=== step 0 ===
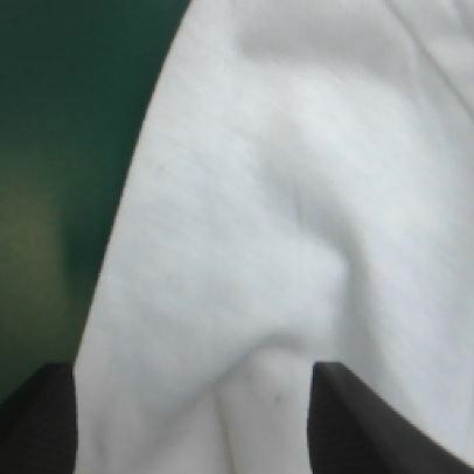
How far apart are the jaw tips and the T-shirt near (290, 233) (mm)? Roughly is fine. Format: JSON {"result_mm": 44}
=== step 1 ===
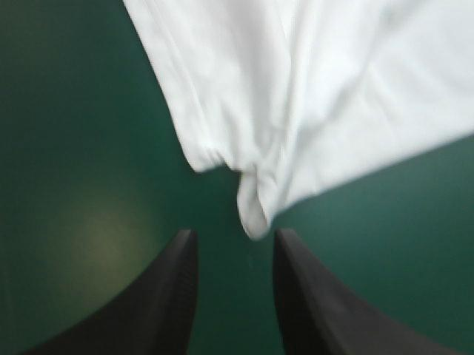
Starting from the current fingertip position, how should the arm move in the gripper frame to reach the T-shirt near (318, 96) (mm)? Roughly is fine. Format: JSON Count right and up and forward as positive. {"right_mm": 58, "up_mm": 23, "forward_mm": 150}
